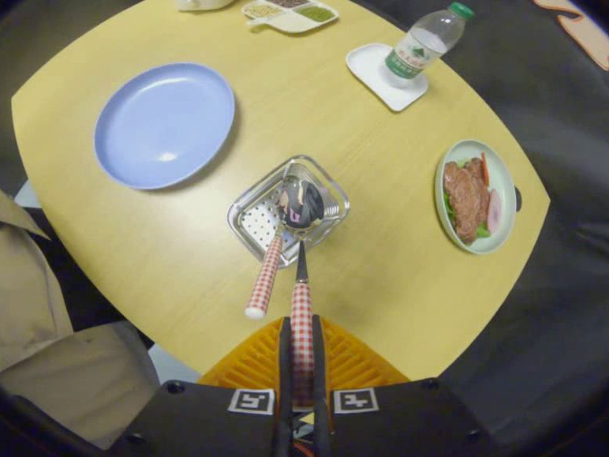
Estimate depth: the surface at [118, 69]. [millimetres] ~287 millimetres
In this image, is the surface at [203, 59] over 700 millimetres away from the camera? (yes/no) No
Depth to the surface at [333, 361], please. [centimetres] ~9.9 centimetres
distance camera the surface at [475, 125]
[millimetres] ~381 millimetres
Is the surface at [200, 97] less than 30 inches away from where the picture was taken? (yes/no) Yes
